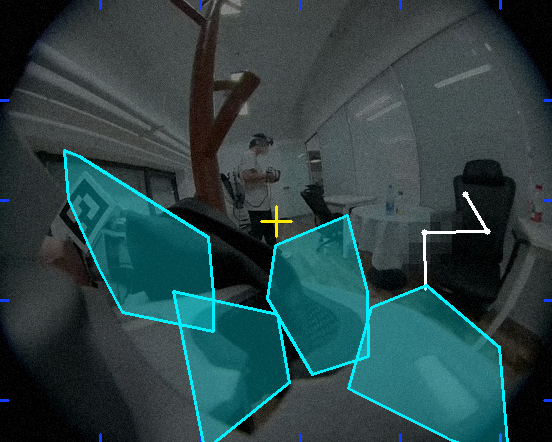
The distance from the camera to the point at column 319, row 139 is 2.83 meters.
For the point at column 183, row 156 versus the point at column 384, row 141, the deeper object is the point at column 183, row 156.
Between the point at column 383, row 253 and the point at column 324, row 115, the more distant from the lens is the point at column 324, row 115.
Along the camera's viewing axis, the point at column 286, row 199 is 4.00 meters out.
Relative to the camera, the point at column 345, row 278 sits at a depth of 1.26 meters.
